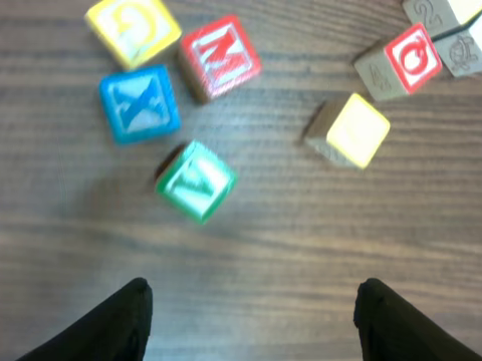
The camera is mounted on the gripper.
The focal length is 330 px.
The pale wooden block near x=474, y=50 is the target. How far do I shift sideways and vertically to align? 13.5cm to the right, 5.7cm up
Is the blue block near x=137, y=93 at a distance of less than 6cm from the tips of the gripper fingers? no
How far away does the pale wooden block near x=474, y=50 sit from the point where this was shot? 19.4cm
